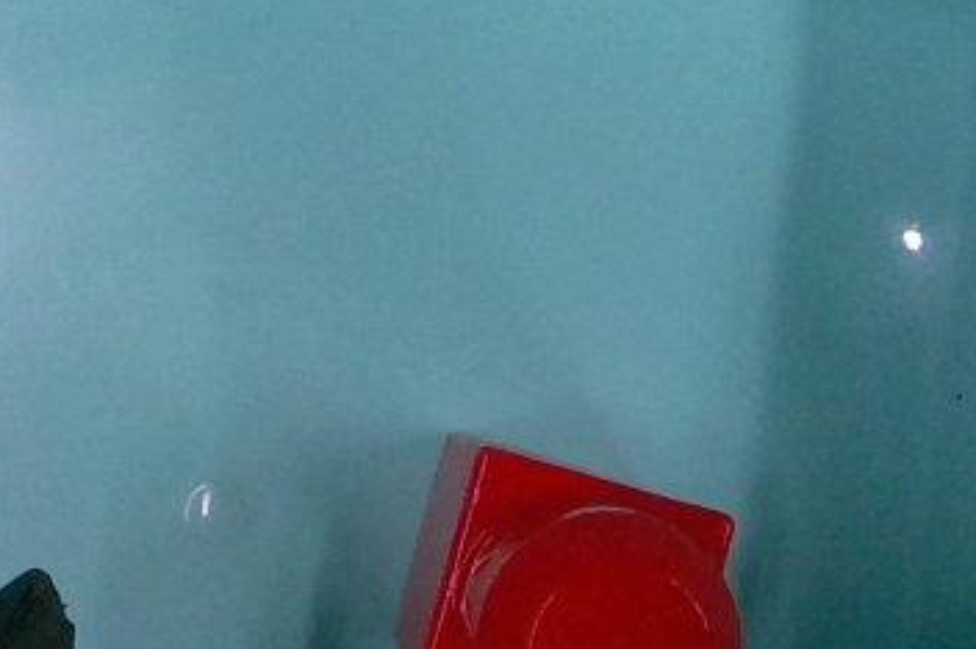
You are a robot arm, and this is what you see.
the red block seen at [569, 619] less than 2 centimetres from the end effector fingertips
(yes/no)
yes

